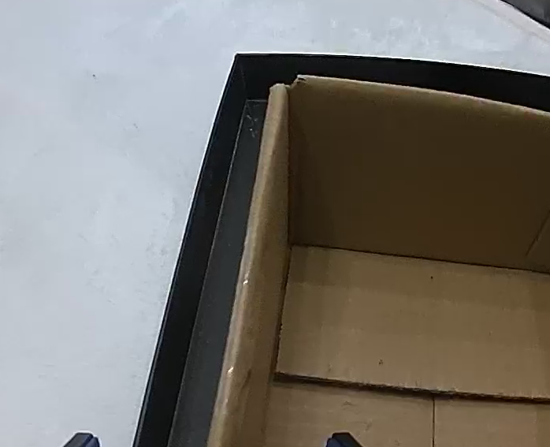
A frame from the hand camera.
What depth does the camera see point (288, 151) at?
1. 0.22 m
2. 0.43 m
1
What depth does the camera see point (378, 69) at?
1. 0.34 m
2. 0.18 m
1
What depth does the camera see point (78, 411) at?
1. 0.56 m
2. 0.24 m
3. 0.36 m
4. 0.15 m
2
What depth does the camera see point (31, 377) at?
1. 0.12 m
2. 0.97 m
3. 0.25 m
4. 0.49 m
3
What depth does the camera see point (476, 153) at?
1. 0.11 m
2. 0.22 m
2
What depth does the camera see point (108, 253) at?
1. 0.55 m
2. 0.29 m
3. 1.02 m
2
